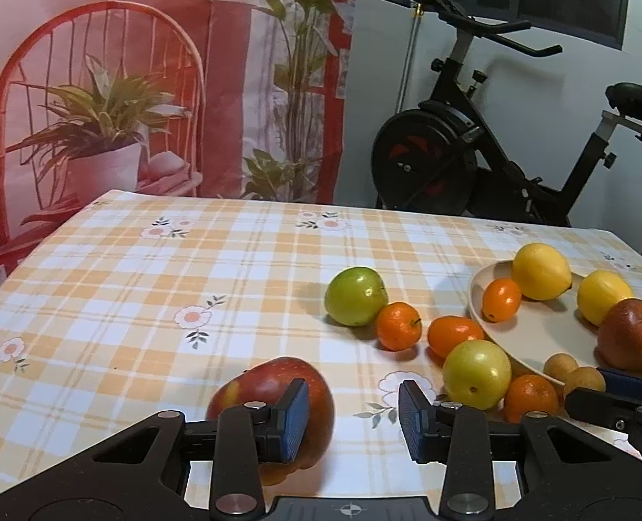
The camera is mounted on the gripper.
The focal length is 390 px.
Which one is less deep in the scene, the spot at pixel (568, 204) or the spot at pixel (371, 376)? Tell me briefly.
The spot at pixel (371, 376) is nearer the lens.

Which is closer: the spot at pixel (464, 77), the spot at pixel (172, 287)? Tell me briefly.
The spot at pixel (172, 287) is nearer.

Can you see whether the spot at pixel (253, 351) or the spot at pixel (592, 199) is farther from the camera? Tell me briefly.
That would be the spot at pixel (592, 199).

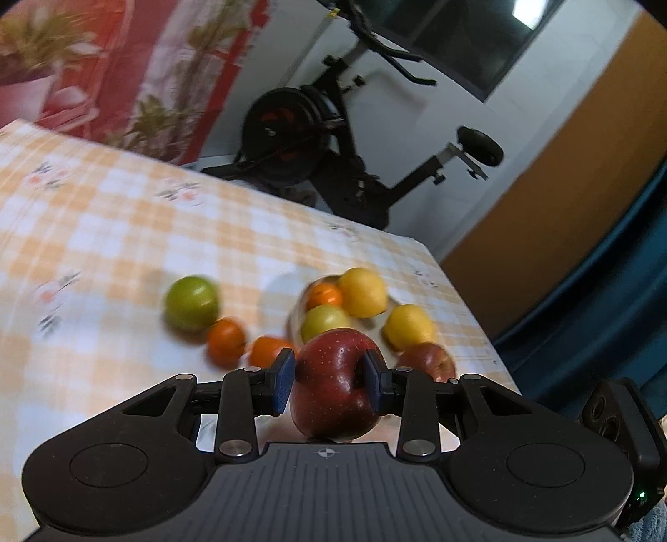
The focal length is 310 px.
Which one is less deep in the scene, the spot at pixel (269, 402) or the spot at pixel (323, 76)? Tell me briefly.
The spot at pixel (269, 402) is nearer the lens.

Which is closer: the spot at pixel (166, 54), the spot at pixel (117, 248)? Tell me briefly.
The spot at pixel (117, 248) is nearer.

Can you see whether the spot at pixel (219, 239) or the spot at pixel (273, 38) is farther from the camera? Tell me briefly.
That would be the spot at pixel (273, 38).

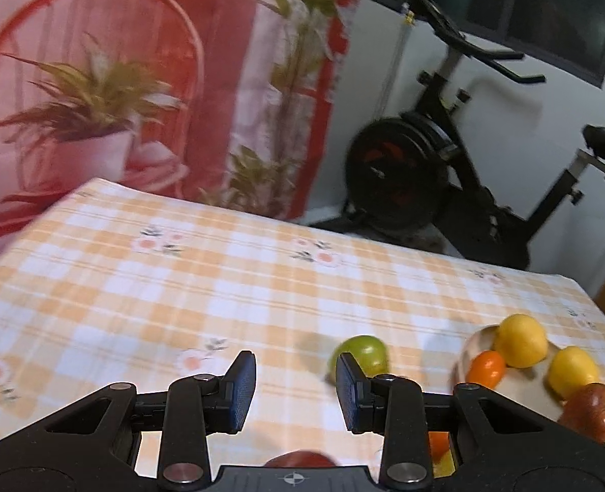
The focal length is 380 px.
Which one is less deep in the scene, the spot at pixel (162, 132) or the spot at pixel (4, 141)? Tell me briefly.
The spot at pixel (4, 141) is nearer the lens.

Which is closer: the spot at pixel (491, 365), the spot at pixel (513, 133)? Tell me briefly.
The spot at pixel (491, 365) is nearer.

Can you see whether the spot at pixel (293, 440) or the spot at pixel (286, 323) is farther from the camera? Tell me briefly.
That would be the spot at pixel (286, 323).

